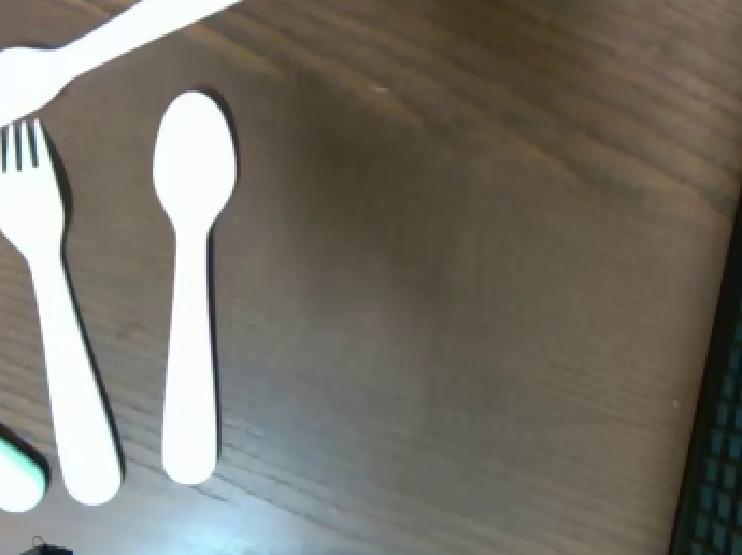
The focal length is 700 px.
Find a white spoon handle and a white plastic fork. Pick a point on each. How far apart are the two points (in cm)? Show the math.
White spoon handle: pixel (190, 377), depth ≈ 29.7 cm
White plastic fork: pixel (29, 201), depth ≈ 28.7 cm
Offset across the image ≈ 9.7 cm
Depth offset = 29.7 - 28.7 = 1.0 cm
Total distance = √(offset across the image² + depth offset²) = √(9.7² + 1.0²) = 9.8 cm
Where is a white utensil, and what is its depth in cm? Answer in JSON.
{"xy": [13, 82], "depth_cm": 28.7}
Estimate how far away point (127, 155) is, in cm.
29.5
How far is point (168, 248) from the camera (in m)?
0.30
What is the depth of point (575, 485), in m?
0.32
